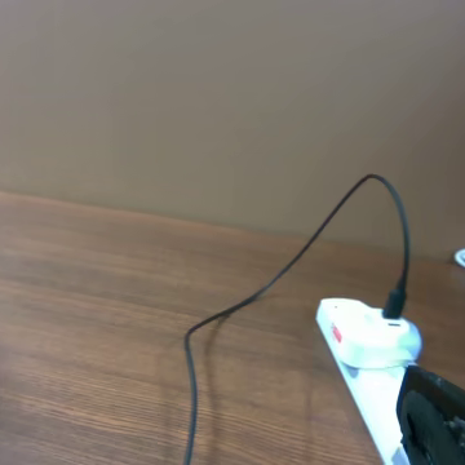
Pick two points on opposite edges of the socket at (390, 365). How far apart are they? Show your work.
Actual size ≈ 6.5 cm
Edge pixels: (348, 386), (420, 352)
Size in pixels = √((420 - 348)² + (386 - 352)²) = 80 px
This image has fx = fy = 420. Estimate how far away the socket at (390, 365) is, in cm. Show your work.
Distance = focal length · actual size / size in pixels = 420 · 6.5 / 80 = 34.1 cm
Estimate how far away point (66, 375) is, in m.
0.330
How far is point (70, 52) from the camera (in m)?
0.560
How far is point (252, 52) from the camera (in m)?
0.527
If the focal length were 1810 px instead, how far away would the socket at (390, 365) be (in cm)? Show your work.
Distance = focal length · actual size / size in pixels = 1810 · 6.5 / 80 = 147.1 cm
